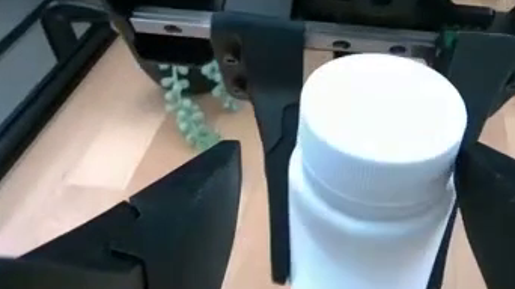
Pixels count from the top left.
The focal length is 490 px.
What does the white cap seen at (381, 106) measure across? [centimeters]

3.3 cm

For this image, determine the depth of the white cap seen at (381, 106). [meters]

0.104 m

